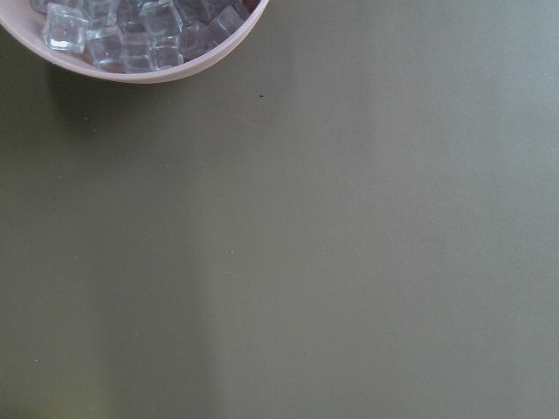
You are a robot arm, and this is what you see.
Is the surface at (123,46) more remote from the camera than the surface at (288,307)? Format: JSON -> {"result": false}
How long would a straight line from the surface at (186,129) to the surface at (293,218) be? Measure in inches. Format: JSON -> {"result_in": 4.6}
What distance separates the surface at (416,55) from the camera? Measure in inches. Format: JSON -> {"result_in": 13.5}
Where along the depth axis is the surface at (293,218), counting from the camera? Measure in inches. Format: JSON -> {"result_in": 13.6}
